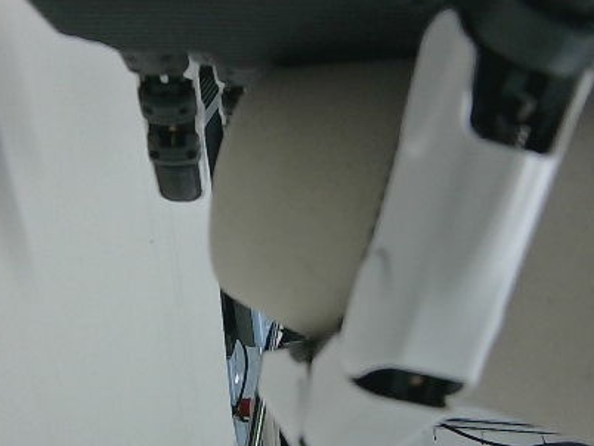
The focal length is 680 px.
Which of these two is further from the camera: point (399, 115), point (28, 343)?
Answer: It would be point (28, 343).
what depth is point (376, 14) at
Answer: The depth is 3.3 inches.
Tell me the distance between the camera and point (288, 279).
Answer: 4.0 inches from the camera.
Now find how far point (399, 115) is from point (305, 117).
Answer: Estimated: 0.5 inches.
From this vantage point, how far off is point (305, 117)?
Answer: Roughly 3.9 inches.
